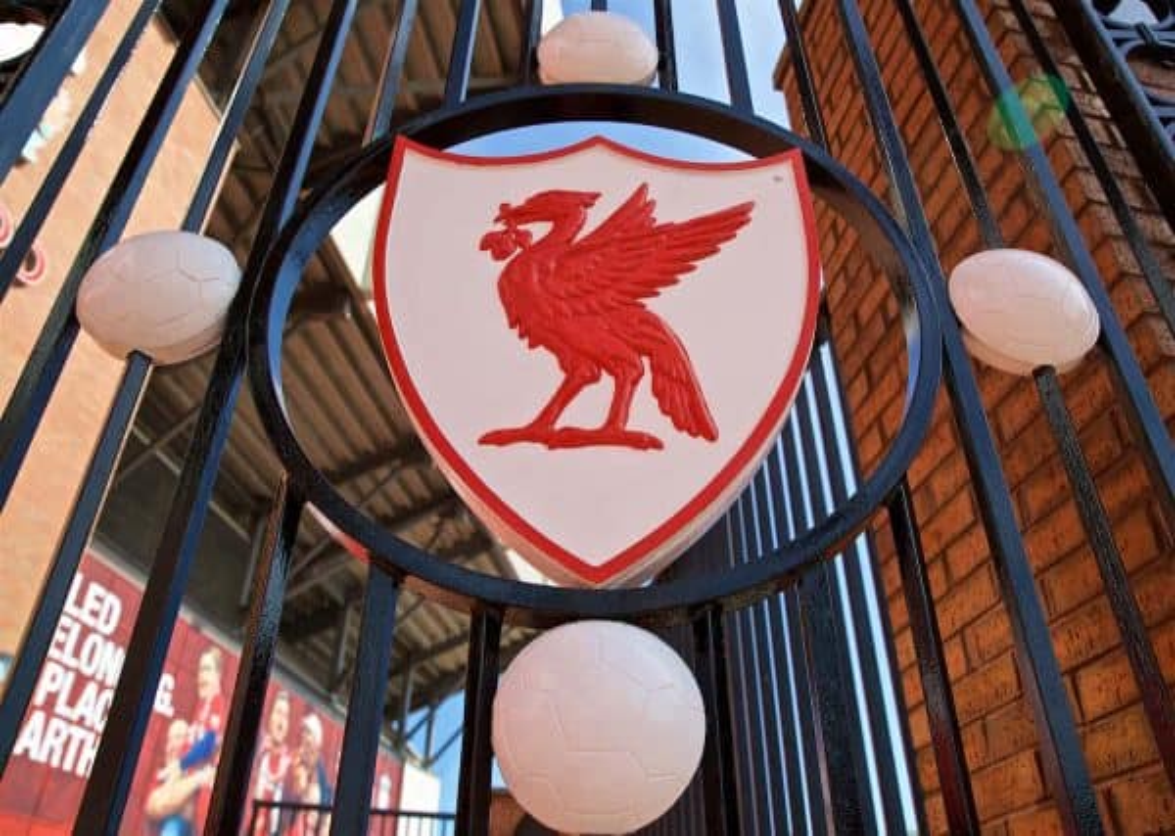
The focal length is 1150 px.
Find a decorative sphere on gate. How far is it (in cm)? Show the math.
Pixel: (159, 296)
Edge pixels: (79, 316), (239, 277)
Span in pixels = √((239 - 79)² + (316 - 277)²) = 165 px
True span ≈ 18.6 cm
Depth = focal length · true span / span in pixels = 1150 · 18.6 / 165 = 129.6 cm
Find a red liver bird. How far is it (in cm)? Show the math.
Pixel: (604, 308)
Edge pixels: (590, 192), (621, 445)
Span in pixels = √((621 - 590)² + (445 - 192)²) = 255 px
True span ≈ 30.1 cm
Depth = focal length · true span / span in pixels = 1150 · 30.1 / 255 = 135.7 cm
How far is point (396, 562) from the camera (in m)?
1.14
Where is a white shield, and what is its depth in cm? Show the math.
Pixel: (598, 337)
Edge pixels: (390, 181), (758, 459)
Span in pixels = √((758 - 390)² + (459 - 181)²) = 461 px
True span ≈ 53.7 cm
Depth = focal length · true span / span in pixels = 1150 · 53.7 / 461 = 134.0 cm
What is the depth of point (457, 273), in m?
1.40
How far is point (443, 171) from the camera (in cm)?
150.4
